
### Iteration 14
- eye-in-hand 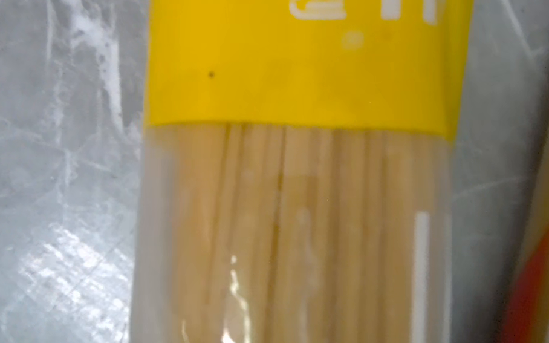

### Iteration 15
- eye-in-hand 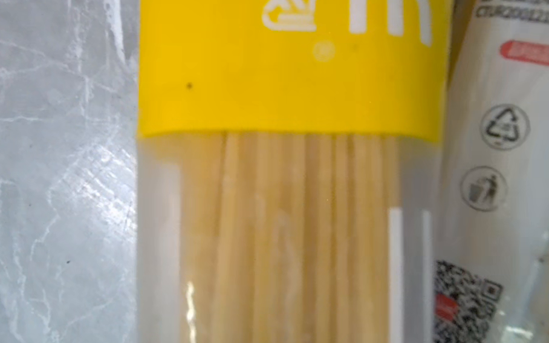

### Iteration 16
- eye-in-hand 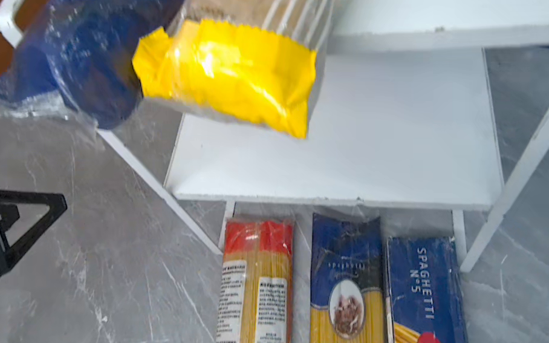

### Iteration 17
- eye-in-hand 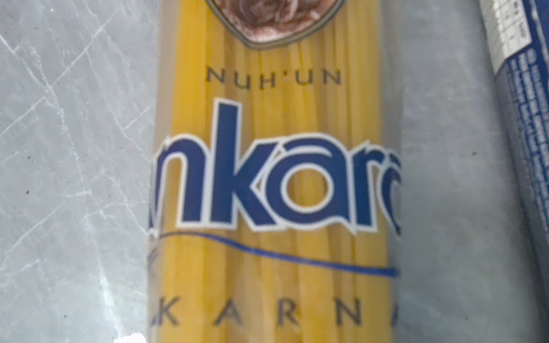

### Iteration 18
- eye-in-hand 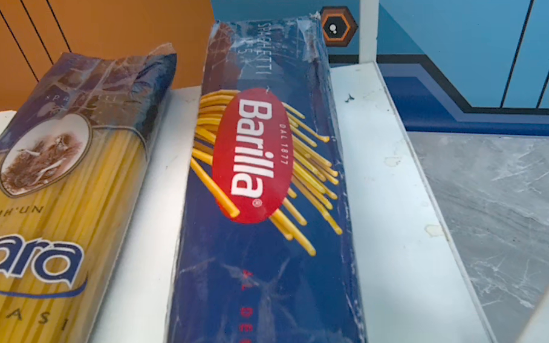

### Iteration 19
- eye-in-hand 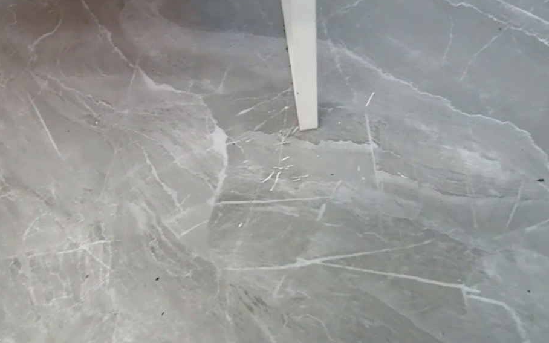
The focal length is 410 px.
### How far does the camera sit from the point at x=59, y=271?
24.9cm

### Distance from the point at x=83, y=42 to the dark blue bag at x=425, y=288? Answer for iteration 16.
37.8cm

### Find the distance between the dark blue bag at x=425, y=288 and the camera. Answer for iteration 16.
41.6cm

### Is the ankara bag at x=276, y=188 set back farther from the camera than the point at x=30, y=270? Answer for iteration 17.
No

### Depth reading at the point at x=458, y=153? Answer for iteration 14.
10.4cm

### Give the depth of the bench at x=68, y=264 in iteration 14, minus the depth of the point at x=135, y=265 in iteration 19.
-13.7cm

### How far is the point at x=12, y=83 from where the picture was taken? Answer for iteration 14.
11.2cm

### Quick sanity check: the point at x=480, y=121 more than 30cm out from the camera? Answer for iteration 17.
No

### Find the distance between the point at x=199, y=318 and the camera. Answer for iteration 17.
6.2cm

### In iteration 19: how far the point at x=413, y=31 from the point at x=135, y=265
24.5cm

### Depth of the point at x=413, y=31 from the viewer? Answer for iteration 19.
29.9cm

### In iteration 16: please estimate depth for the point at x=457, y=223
47.3cm

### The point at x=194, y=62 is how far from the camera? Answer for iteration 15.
7.9cm

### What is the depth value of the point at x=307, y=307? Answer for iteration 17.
6.3cm

